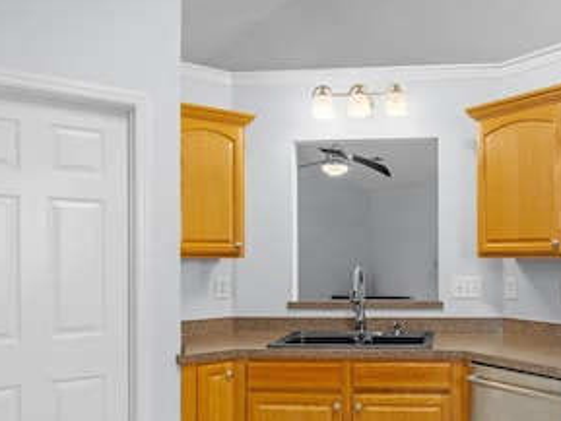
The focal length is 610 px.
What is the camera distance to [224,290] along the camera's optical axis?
3581mm

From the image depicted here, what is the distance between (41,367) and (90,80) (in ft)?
3.84

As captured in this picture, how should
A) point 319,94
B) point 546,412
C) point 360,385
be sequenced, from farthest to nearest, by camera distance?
point 319,94 → point 360,385 → point 546,412

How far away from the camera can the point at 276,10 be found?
348 cm

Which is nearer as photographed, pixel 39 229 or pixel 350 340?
pixel 39 229

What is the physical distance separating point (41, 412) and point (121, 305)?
1.67ft

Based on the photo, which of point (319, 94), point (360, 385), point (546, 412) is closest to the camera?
point (546, 412)

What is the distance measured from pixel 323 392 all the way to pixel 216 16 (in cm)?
210

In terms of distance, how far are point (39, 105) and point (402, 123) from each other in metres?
1.86

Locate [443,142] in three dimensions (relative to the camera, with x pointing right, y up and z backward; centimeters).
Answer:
(95, 39, -346)

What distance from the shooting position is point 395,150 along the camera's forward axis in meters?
3.57

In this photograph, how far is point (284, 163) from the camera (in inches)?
145

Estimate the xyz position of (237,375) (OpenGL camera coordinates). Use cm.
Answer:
(-19, -79, -295)

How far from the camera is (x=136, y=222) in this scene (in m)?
2.78

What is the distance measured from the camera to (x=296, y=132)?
145 inches

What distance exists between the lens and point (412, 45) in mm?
3395

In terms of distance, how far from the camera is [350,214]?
3.63 meters

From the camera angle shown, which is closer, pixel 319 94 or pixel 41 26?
pixel 41 26

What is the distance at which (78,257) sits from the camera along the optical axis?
272 centimetres

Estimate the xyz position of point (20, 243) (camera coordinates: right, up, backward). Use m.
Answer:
(-0.99, -0.14, -2.63)

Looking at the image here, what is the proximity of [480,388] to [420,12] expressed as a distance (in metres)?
1.97

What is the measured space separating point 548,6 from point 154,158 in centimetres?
200

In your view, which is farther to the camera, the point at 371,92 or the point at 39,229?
the point at 371,92
